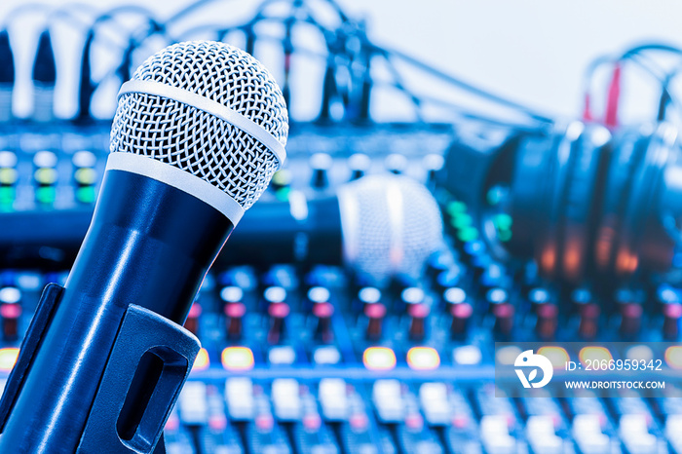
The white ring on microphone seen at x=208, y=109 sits 34.2 cm from the camera.
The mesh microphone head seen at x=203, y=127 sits 34.3 cm from the camera.
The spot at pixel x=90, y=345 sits 34.2 cm from the camera.
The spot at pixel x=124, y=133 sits 35.1 cm from the camera.
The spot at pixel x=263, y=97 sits 35.1 cm from the camera.
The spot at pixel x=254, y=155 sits 35.1 cm from the camera.
